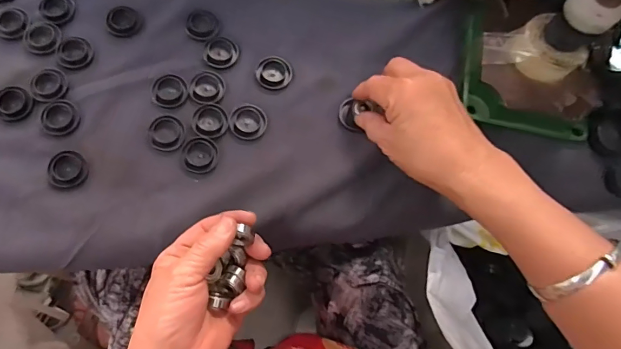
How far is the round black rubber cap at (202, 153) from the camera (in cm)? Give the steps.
Opposite edges: (199, 137), (199, 174)
Real span: about 3.3 cm
Span in the image = 174 - 137 = 37 px
Focal length: about 430 px
Depth = focal length * real span / span in the image = 430 * 3.3 / 37 = 38.4 cm
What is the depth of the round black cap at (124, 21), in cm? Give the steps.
Opposite edges: (105, 21), (142, 21)
Real span: about 3.6 cm
Span in the image = 142 - 105 = 37 px
Depth = focal length * real span / span in the image = 430 * 3.6 / 37 = 41.8 cm
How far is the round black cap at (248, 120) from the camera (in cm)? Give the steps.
Opposite edges: (229, 122), (267, 123)
Real span: about 3.4 cm
Span in the image = sqrt((267 - 229)^2 + (123 - 122)^2) = 38 px
Depth = focal length * real span / span in the image = 430 * 3.4 / 38 = 38.5 cm
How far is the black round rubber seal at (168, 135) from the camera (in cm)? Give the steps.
Opposite edges: (166, 115), (166, 151)
Real span: about 3.3 cm
Span in the image = 151 - 115 = 36 px
Depth = focal length * real span / span in the image = 430 * 3.3 / 36 = 39.4 cm
